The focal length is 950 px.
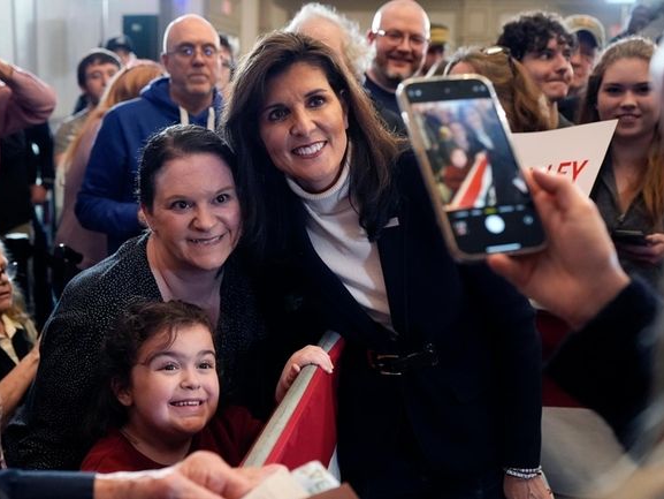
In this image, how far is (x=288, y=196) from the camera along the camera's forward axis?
2371mm

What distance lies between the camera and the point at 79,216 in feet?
12.3

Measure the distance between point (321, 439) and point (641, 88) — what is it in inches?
76.8

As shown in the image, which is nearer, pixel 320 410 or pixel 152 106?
pixel 320 410

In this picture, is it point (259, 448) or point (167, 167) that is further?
point (167, 167)

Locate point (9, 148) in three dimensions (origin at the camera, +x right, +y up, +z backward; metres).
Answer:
(-1.80, 0.56, -5.25)

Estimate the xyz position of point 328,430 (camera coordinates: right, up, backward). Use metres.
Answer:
(-0.01, -0.42, -2.19)

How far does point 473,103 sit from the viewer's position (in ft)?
5.00

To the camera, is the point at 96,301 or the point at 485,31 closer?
the point at 96,301

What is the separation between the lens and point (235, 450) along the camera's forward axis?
2.20 metres

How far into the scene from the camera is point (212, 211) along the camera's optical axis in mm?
2359

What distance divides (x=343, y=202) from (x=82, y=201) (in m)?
1.76

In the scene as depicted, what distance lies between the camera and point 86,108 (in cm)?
652

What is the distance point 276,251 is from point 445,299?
43 cm

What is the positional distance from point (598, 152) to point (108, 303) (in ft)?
5.14

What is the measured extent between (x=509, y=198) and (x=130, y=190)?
8.56ft

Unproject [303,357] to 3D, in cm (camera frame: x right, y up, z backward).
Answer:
(-6, -24, -208)

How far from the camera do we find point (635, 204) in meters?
3.04

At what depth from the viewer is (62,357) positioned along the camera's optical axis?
7.37ft

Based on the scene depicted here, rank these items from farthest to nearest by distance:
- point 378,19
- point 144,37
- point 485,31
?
1. point 485,31
2. point 144,37
3. point 378,19

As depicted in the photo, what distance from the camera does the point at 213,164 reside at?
7.76 feet

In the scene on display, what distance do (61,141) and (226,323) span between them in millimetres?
4142

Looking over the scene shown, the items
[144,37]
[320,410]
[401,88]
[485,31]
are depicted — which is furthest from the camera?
[485,31]
